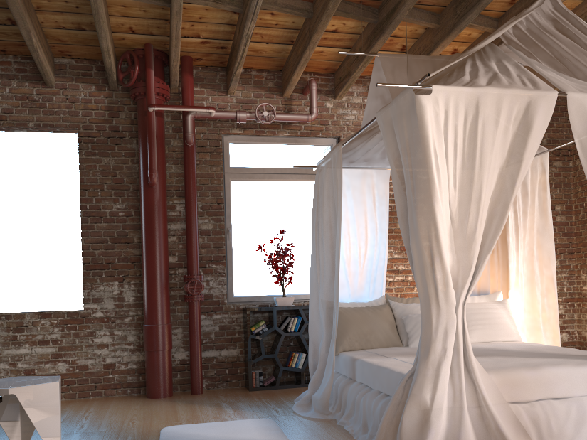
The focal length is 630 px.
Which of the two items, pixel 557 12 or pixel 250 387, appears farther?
pixel 250 387

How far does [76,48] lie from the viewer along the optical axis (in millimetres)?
6338

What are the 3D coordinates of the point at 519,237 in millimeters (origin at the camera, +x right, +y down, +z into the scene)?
(2079, 153, 5701)

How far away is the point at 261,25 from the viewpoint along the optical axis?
595 centimetres

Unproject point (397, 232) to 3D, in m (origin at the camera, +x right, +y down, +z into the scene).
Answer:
(1.17, 0.14, 7.05)

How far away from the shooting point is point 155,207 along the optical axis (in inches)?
246

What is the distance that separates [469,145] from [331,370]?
2.09 meters

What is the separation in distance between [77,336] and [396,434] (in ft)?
13.0

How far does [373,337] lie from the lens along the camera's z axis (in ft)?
17.0

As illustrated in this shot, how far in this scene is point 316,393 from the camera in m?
4.89

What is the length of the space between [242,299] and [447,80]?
11.6ft

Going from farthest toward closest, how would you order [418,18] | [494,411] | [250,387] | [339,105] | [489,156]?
[339,105] → [250,387] → [418,18] → [489,156] → [494,411]

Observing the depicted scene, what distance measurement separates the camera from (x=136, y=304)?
6.40 meters

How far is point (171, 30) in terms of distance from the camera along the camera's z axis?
18.0 feet

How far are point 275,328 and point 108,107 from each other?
278 cm

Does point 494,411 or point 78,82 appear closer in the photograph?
point 494,411

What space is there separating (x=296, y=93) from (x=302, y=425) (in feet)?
12.4

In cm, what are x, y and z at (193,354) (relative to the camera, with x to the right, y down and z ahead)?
(-100, 134, 622)

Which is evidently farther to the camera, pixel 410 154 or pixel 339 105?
pixel 339 105

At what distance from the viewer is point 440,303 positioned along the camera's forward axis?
3.33 meters

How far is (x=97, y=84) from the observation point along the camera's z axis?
6592mm

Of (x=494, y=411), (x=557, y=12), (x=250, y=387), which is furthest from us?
(x=250, y=387)

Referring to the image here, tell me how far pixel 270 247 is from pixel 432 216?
3645 mm
